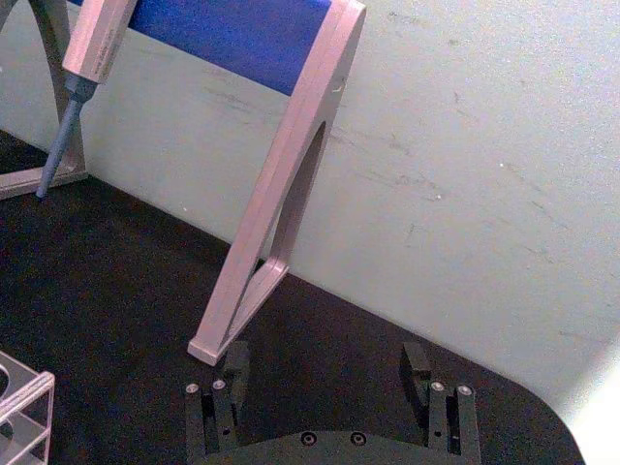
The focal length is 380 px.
What distance separates pixel x=16, y=387 from the camera in cm?
Roughly 15.9 centimeters.

Estimate depth: pixel x=170, y=258. (in cm)
Roughly 39.4 centimeters.

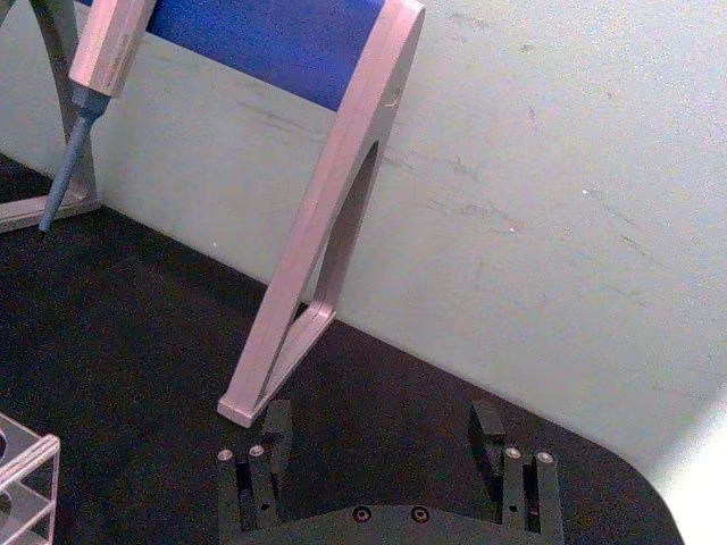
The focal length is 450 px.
What distance separates pixel x=634, y=285 from the camera in cm?
Roughly 36.9 centimeters.

Estimate depth: pixel x=440, y=354. (in cm)
Roughly 43.8 centimeters.

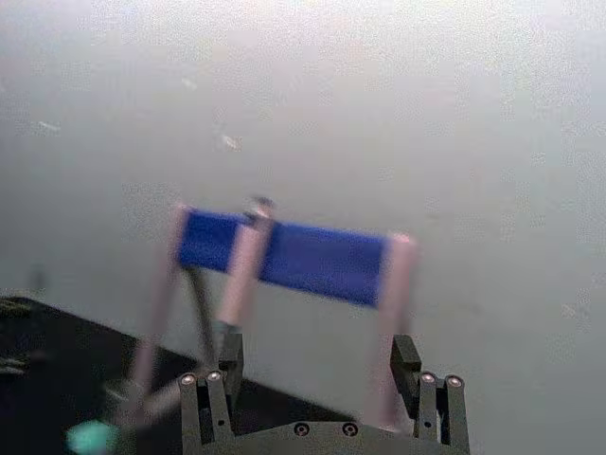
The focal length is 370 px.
What distance separates pixel x=196, y=280 from the camera in cm?
Roughly 50.5 centimeters.

Estimate depth: pixel x=120, y=336. (in cm)
Roughly 67.4 centimeters.

